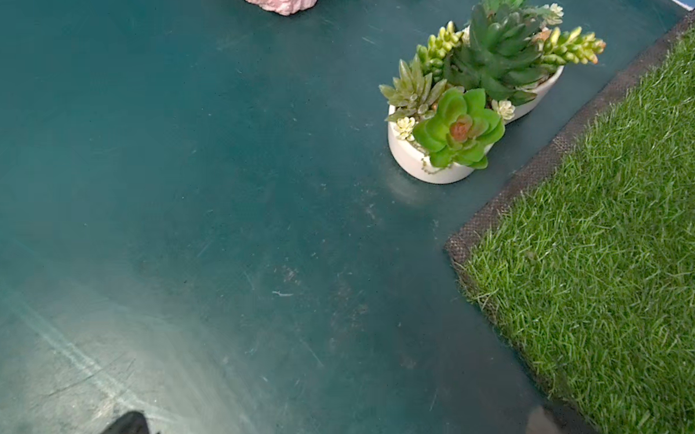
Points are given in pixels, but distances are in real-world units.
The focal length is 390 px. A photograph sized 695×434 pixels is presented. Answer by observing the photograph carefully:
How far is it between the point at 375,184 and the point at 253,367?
15.6cm

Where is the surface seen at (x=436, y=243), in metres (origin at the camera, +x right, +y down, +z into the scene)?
(0.067, 0.019, 0.298)

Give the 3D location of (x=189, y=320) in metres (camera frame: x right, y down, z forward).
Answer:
(-0.111, 0.068, 0.268)

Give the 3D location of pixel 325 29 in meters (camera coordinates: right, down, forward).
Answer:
(-0.022, -0.169, 0.378)

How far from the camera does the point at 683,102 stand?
1.138 ft

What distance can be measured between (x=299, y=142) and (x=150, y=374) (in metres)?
0.20

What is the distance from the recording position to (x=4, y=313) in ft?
0.87

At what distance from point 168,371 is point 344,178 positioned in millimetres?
182

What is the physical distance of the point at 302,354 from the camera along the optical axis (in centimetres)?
26.3

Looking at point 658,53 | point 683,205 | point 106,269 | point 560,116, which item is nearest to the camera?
point 106,269

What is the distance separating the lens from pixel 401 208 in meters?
0.31

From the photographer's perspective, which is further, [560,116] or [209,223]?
[560,116]

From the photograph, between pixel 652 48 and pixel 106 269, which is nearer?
pixel 106 269

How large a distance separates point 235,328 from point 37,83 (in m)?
0.29

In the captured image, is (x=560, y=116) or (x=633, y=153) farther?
(x=560, y=116)

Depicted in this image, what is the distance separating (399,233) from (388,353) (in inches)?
3.24

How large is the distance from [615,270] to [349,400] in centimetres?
20.8

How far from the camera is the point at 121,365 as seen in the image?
25.5 cm

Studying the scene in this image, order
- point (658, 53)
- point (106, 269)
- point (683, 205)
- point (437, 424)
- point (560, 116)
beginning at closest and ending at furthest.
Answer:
point (437, 424) → point (106, 269) → point (683, 205) → point (560, 116) → point (658, 53)

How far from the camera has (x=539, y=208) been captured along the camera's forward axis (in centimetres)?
30.6

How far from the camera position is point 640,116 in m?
0.34

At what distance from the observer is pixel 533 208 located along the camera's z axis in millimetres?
305

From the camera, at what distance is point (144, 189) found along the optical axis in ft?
1.00
